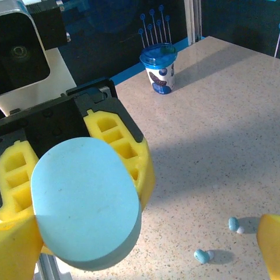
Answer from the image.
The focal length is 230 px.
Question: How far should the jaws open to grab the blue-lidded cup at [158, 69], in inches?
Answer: 3.1 in

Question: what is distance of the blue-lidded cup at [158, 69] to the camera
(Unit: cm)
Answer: 56.2 cm

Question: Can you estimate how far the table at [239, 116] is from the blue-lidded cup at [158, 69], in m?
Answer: 0.223 m

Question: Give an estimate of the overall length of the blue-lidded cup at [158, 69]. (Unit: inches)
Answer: 4.8 in

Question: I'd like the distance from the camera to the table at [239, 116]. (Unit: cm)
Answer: 51.6 cm

